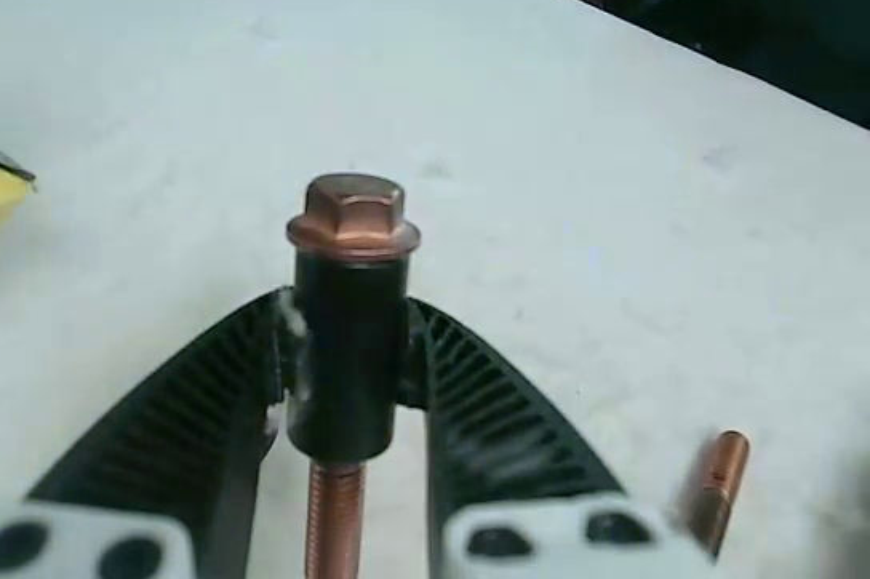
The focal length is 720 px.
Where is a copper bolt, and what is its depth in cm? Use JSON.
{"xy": [335, 490], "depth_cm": 12.6}
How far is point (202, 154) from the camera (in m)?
0.318
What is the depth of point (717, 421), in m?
0.241
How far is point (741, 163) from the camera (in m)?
0.353
